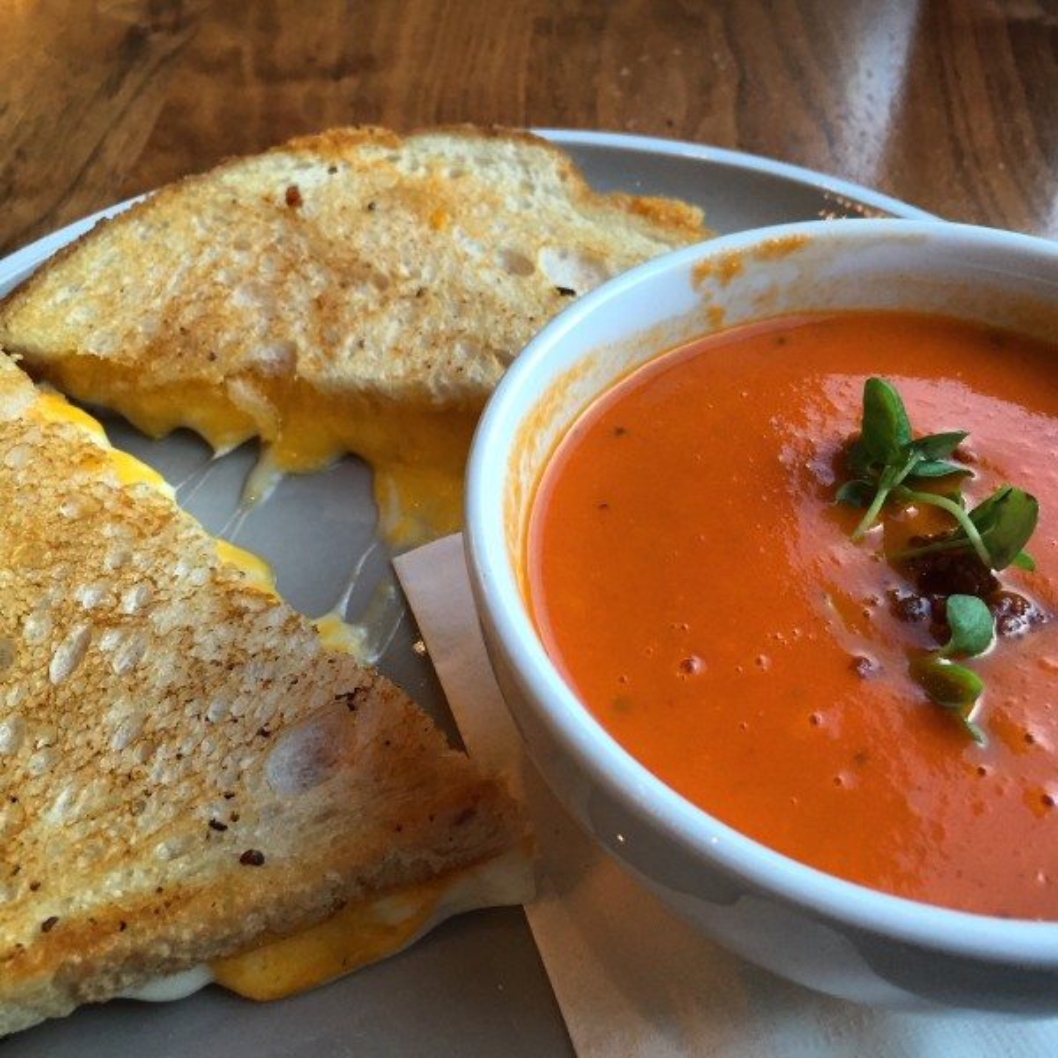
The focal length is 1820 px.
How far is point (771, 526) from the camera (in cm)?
27.7
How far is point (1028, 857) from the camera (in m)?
0.242
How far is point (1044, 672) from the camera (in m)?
0.260
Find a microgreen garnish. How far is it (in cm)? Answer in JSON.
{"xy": [972, 533], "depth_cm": 26.2}
